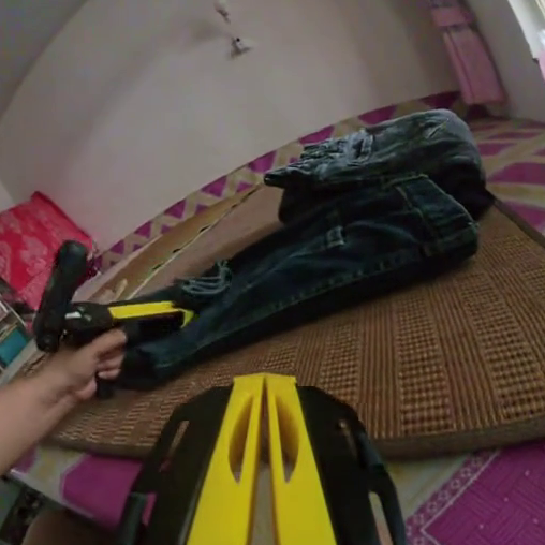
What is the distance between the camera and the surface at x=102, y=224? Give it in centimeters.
307.3 cm

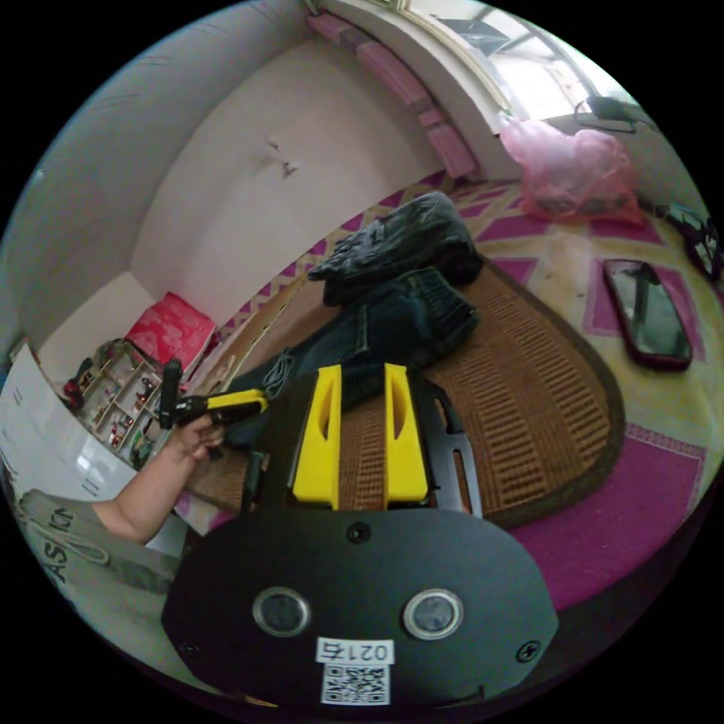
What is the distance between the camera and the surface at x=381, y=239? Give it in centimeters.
55.6 cm

